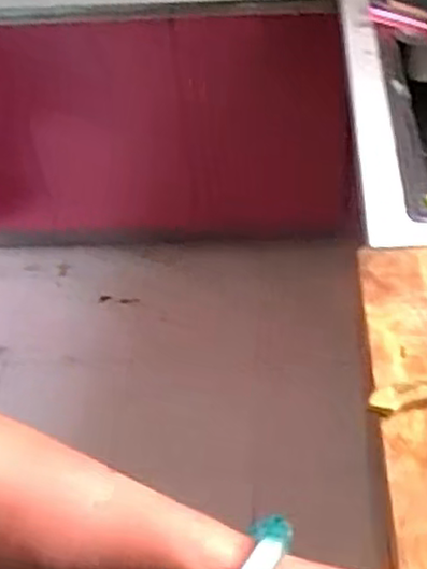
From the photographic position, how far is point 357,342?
193.1cm

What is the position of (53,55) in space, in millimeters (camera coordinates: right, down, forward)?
(-370, -533, 1828)

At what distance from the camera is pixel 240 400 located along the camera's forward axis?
1.922 m

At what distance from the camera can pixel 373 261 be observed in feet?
2.771

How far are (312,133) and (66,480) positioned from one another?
5.060 ft

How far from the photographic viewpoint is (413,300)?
79.7 centimetres

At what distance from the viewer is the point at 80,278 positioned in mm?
2067

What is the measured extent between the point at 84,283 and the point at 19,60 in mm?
576

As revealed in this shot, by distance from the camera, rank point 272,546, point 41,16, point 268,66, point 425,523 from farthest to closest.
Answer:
point 268,66, point 41,16, point 425,523, point 272,546

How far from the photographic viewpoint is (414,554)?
59.5 centimetres

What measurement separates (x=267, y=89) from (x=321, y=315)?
584 millimetres

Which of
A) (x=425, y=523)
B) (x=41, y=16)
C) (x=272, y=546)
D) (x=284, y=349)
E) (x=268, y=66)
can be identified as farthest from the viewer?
(x=284, y=349)

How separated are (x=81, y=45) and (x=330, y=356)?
3.116ft

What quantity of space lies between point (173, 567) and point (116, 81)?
5.321ft

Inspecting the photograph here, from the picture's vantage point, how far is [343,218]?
198.3cm

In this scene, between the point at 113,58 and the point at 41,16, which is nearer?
the point at 41,16

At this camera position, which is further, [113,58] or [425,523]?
[113,58]

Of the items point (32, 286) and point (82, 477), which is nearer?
point (82, 477)

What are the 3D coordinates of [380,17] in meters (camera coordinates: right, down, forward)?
(0.276, -0.442, 1.257)

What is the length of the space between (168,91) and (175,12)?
274mm

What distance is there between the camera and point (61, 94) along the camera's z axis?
6.249 ft

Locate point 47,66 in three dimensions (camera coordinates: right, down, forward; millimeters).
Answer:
(-388, -515, 1856)

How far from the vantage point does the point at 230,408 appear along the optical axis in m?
1.921
